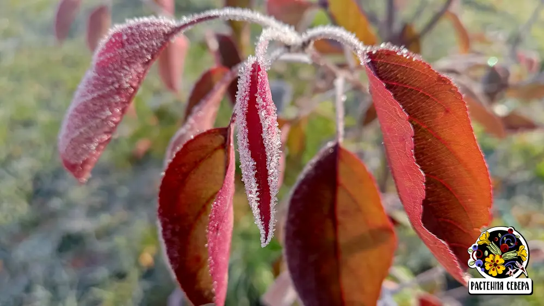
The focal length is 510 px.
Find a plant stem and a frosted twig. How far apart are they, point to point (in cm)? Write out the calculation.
Plant stem: pixel (340, 106), depth: about 13.8 cm
Frosted twig: pixel (234, 17), depth: about 11.5 cm
Difference across the image: about 3.3 cm
Depth difference = 13.8 - 11.5 = 2.3 cm
Distance = sqrt(difference across the image^2 + depth difference^2) = sqrt(3.3^2 + 2.3^2) = 4.0 cm
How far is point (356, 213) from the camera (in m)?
0.12
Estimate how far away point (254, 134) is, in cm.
8.8
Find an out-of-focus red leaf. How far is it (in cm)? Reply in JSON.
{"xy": [431, 154], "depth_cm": 10.3}
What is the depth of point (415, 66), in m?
0.10
